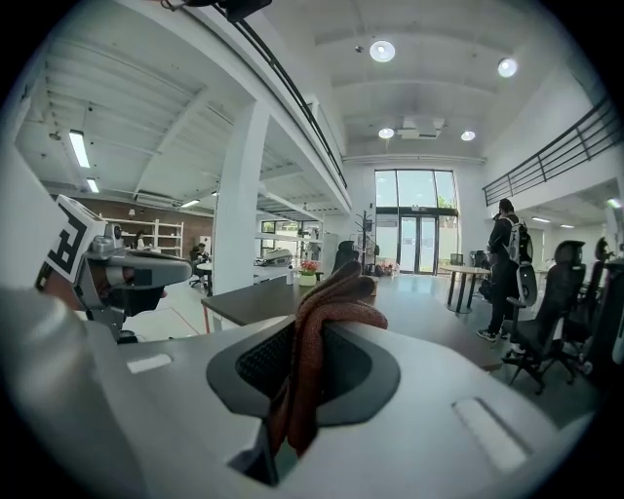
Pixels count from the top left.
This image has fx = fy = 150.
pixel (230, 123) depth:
163.3 centimetres
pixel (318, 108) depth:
333.3 centimetres
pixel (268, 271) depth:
158.7 centimetres
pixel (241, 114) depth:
104.0 centimetres
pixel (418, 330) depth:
42.9 centimetres
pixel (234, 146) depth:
103.6 centimetres
